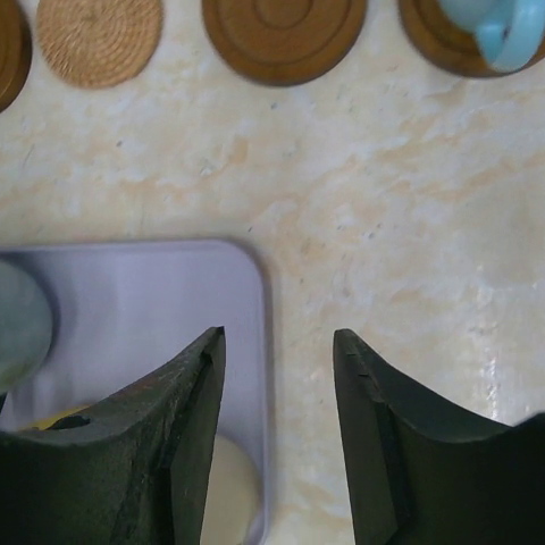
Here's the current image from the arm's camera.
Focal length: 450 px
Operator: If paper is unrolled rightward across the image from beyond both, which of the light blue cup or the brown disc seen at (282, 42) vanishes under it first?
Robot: The brown disc
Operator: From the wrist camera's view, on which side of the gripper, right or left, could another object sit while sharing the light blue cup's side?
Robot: Right
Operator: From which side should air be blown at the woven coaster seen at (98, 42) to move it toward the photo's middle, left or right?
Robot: Left
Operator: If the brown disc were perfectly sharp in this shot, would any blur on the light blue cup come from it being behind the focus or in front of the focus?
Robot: In front of the focus
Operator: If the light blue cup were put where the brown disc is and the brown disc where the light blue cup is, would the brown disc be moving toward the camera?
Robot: Yes
